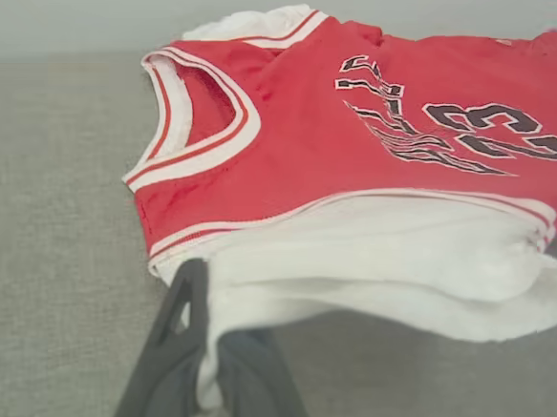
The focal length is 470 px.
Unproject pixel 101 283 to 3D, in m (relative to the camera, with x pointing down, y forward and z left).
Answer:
(0.037, 0.221, 0.086)

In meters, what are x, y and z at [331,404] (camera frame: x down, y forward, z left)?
(0.087, 0.204, -0.024)

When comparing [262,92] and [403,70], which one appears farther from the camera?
[403,70]

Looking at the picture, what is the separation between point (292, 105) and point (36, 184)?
0.590ft

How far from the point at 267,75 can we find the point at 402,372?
0.239 meters

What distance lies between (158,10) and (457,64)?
0.336m

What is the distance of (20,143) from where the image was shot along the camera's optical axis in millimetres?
289

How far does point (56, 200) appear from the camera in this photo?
0.835 ft

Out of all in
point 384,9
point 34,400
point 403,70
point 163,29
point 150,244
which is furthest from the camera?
point 384,9

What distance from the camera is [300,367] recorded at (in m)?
0.211

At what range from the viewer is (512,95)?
419 millimetres

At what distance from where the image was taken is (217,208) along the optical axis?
253mm

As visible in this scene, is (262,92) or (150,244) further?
(262,92)

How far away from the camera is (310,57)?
39.9 centimetres

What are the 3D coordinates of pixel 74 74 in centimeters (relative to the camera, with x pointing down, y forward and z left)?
(-10.7, 36.3, 16.0)

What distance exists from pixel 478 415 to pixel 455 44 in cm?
39.1

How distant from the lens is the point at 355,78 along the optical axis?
0.385 meters

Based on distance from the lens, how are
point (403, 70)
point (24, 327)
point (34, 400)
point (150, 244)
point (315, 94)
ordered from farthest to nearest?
point (403, 70)
point (315, 94)
point (150, 244)
point (24, 327)
point (34, 400)

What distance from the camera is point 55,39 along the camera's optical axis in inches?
20.97

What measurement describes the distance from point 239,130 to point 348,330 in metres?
0.150

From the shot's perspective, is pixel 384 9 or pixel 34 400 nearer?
pixel 34 400

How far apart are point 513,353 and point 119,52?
1.208 ft

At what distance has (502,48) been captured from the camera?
0.500m
